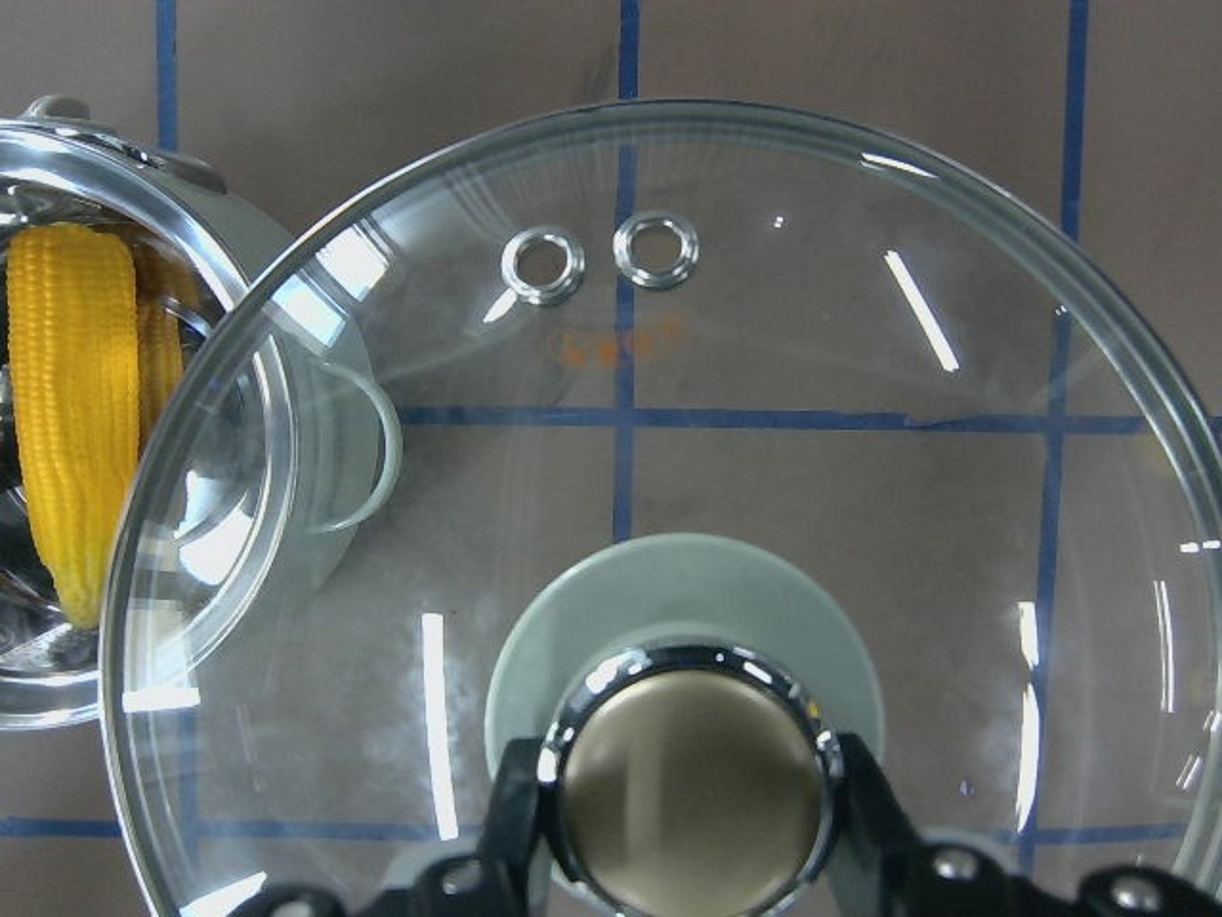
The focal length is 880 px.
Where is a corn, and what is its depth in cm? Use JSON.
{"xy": [73, 348], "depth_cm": 38.5}
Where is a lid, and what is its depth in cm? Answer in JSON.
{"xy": [905, 564], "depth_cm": 47.9}
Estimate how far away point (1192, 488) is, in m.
0.182
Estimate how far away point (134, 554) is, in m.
0.183
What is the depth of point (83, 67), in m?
0.458
